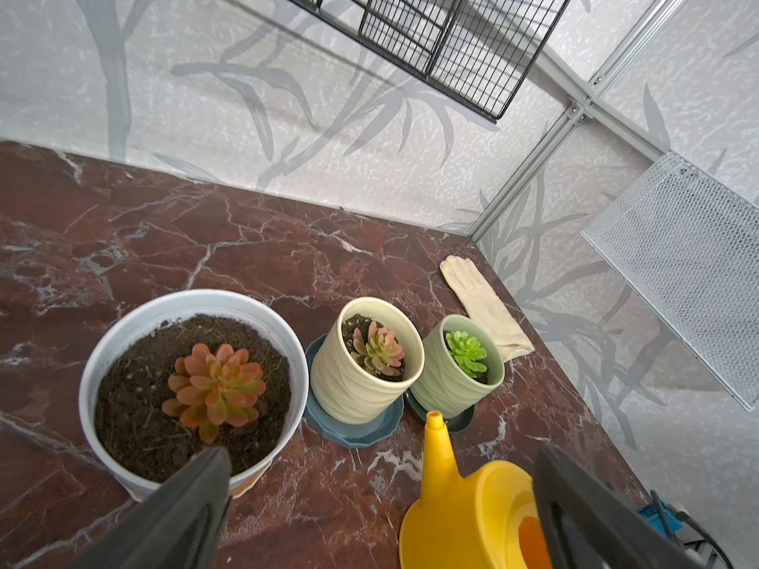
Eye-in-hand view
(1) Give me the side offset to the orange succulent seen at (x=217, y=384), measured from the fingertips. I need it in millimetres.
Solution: Best guess: 109 millimetres to the left.
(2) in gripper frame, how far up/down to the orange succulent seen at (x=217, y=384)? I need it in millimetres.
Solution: Move 66 millimetres down.
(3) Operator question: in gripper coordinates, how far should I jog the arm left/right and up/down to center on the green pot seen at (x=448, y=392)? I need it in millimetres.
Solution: Move the gripper 85 millimetres to the right and 199 millimetres down.
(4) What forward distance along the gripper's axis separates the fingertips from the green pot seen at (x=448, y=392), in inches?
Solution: Still 9.0 inches.
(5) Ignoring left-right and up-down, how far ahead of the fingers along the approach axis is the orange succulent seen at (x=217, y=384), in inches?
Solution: 4.0 inches or so.
